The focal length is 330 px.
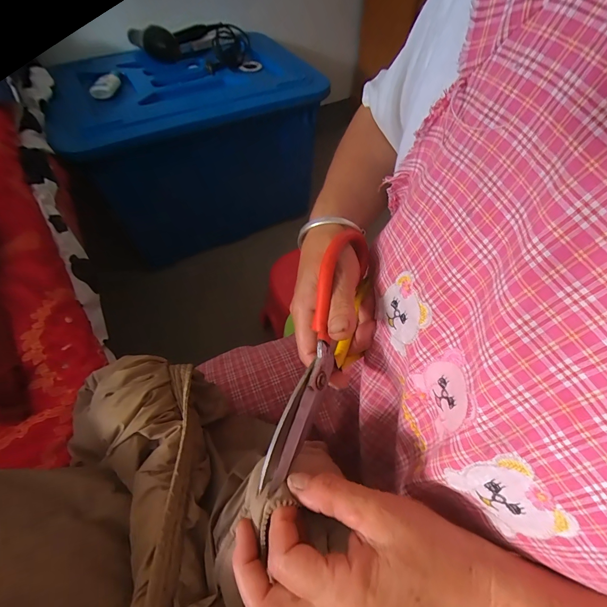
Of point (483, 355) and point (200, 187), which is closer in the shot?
point (483, 355)

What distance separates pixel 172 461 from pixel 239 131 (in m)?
0.885

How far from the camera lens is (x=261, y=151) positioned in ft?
3.385

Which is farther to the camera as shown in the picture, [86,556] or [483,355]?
[86,556]

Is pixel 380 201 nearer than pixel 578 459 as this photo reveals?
No

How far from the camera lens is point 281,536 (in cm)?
18.3

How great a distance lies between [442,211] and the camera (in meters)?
0.210

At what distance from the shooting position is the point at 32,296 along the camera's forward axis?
1.391 ft

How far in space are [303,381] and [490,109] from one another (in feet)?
0.653

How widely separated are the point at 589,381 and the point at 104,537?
324 millimetres

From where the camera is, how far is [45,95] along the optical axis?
0.786 metres

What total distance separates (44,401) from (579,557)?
18.84 inches

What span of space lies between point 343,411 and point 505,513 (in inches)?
7.16

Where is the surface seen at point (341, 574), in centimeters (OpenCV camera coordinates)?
(1.9, 13.8, 16.7)

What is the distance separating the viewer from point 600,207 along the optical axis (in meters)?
0.136

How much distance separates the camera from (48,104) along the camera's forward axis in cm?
77.3

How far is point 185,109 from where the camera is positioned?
2.695ft

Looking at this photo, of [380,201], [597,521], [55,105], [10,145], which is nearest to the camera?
[597,521]

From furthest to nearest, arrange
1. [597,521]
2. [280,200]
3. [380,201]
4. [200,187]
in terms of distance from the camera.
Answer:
[280,200] > [200,187] > [380,201] > [597,521]

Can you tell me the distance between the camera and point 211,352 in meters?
1.257

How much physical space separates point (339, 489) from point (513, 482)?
0.308 feet

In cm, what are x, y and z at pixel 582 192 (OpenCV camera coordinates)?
(11.8, -4.7, 13.9)

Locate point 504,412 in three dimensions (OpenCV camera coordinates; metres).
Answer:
(0.103, 0.056, 0.169)
